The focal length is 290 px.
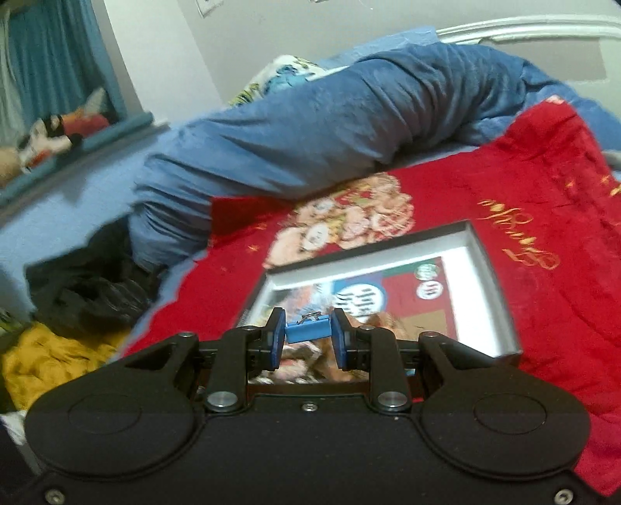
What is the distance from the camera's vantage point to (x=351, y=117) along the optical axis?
596mm

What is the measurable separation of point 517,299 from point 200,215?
2.288 feet

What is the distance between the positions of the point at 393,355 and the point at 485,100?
774 mm

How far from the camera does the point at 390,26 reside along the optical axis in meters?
0.860

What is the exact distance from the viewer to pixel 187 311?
1.657ft

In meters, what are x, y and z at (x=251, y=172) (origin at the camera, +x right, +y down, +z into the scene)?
(-0.138, -0.174, 0.675)

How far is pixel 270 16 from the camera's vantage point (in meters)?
1.003

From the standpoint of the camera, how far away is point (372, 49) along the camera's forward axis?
93.3cm

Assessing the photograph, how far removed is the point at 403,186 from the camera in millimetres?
595

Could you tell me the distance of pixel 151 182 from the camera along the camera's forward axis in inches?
26.90

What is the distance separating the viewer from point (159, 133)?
1069 mm

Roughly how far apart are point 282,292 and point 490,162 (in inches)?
19.58

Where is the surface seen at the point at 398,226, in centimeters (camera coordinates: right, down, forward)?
(15.2, -3.1, 47.7)

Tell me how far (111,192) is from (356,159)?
88.4cm

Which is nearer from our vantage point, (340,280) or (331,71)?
(340,280)

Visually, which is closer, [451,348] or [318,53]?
[451,348]

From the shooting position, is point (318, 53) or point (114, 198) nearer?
point (114, 198)

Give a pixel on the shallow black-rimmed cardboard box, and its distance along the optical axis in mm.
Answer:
(491, 272), 259 mm
